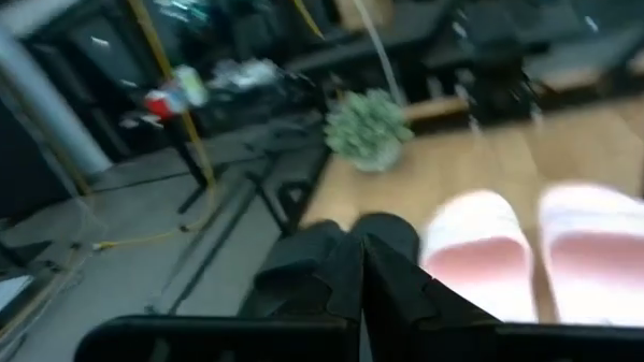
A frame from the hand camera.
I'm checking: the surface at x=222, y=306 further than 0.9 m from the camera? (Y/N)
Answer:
Y
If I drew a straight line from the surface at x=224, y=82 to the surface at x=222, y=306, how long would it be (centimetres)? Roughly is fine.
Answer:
approx. 147 cm
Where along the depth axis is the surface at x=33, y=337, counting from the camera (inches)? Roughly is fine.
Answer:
approx. 85 in
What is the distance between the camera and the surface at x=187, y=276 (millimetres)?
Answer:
approx. 2138 mm
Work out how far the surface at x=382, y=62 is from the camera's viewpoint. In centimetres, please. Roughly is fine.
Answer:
approx. 100 cm
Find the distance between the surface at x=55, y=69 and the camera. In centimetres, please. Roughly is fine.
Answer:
approx. 403 cm
